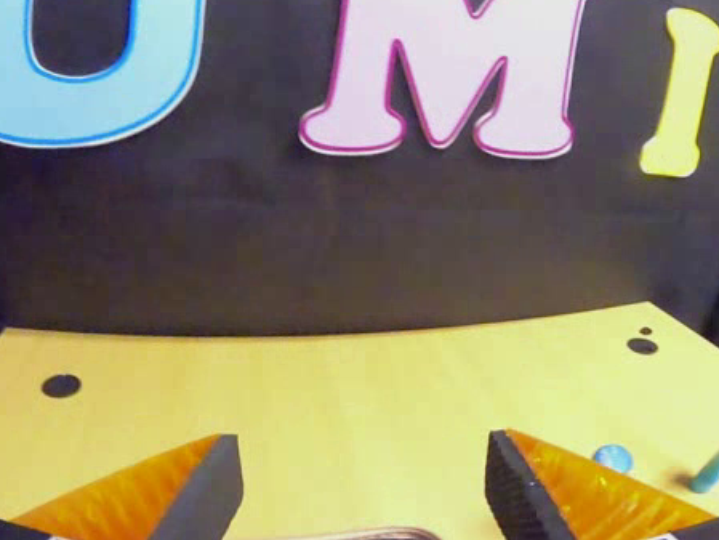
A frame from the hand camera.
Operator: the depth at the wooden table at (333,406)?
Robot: That's 621 mm.
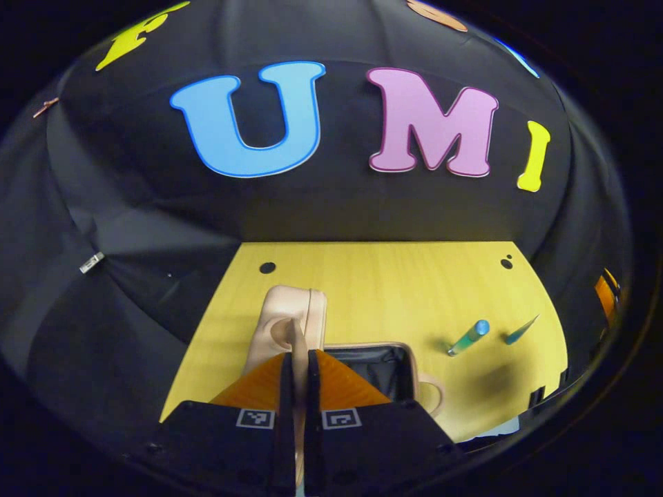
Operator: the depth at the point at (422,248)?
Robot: That's 752 mm.
